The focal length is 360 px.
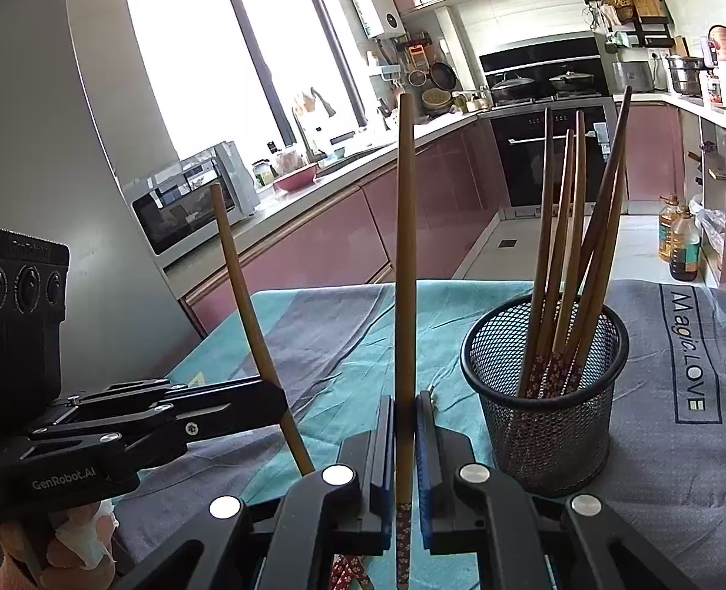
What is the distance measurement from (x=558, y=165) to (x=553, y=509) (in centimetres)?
239.7

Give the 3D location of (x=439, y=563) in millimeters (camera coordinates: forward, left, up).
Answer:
(166, -41, -157)

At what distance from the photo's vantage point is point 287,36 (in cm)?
174.7

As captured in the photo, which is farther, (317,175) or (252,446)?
(317,175)

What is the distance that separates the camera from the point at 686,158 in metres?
1.206

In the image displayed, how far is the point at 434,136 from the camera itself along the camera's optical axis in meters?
1.633

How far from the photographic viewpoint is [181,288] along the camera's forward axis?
28.94 inches

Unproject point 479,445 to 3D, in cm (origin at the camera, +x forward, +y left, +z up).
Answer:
(22.9, -8.1, -10.6)

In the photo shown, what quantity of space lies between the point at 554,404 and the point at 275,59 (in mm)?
2181

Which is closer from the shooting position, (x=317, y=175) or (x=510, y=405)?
(x=510, y=405)

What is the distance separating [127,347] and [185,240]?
1.410 feet

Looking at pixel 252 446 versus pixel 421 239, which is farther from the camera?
pixel 421 239

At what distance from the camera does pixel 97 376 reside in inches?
20.55

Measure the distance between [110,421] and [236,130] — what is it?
1762 mm

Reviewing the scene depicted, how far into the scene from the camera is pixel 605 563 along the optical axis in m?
0.040

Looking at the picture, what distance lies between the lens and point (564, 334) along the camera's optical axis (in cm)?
17.1

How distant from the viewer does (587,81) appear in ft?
5.444
